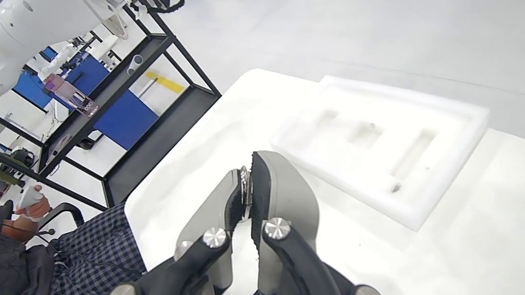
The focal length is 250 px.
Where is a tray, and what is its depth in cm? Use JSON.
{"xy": [440, 149], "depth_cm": 34.5}
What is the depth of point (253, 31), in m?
2.324
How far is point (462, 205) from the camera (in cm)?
32.4
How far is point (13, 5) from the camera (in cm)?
30.2
